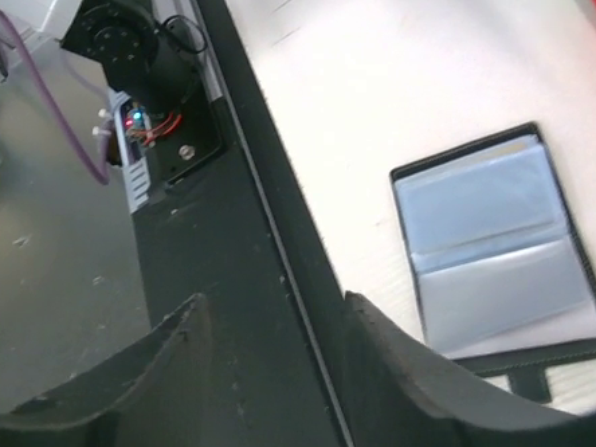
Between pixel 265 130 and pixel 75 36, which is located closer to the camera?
pixel 75 36

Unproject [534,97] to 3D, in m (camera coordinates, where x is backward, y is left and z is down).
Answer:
(-0.365, -0.162, -0.086)

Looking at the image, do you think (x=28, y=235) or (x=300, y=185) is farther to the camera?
(x=28, y=235)

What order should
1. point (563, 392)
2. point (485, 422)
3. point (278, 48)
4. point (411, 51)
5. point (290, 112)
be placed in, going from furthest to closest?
point (278, 48) → point (290, 112) → point (411, 51) → point (563, 392) → point (485, 422)

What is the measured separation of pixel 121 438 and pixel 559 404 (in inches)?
11.40

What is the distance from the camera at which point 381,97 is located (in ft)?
1.39

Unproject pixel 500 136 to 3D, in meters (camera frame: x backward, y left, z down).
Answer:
(-0.363, -0.137, -0.059)

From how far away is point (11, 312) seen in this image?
52.8cm

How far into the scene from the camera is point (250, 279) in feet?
1.35

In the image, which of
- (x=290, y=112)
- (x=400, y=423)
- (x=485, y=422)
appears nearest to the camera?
(x=485, y=422)

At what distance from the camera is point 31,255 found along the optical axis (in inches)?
21.49

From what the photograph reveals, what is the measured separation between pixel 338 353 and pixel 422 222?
10.7 centimetres

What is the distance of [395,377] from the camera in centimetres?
8.7

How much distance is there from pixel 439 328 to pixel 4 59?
0.70 meters

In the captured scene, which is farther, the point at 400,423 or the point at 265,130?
the point at 265,130

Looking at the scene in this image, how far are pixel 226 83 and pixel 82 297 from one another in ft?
0.81

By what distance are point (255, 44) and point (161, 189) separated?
0.17 m

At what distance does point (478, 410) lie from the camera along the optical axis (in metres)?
0.07

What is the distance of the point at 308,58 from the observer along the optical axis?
0.47m

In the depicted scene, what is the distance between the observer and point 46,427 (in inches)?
2.16

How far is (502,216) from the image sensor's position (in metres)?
0.33

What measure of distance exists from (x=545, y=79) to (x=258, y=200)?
22.9 cm

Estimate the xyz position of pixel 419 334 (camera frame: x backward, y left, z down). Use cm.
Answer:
(-33.9, -7.8, 7.2)
